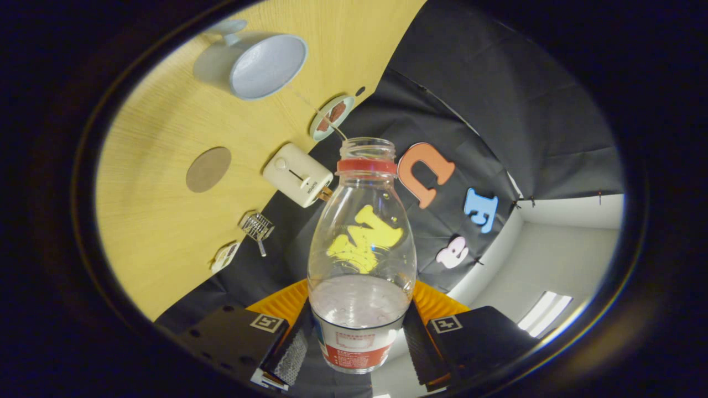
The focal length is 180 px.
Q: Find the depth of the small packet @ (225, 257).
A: Around 57.8 cm.
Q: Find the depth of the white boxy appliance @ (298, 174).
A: Around 42.6 cm.
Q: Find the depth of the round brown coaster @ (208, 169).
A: Around 22.8 cm.
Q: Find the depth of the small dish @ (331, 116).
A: Around 50.7 cm.
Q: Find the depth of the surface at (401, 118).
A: Around 79.4 cm.
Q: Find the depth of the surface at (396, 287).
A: Around 8.1 cm.
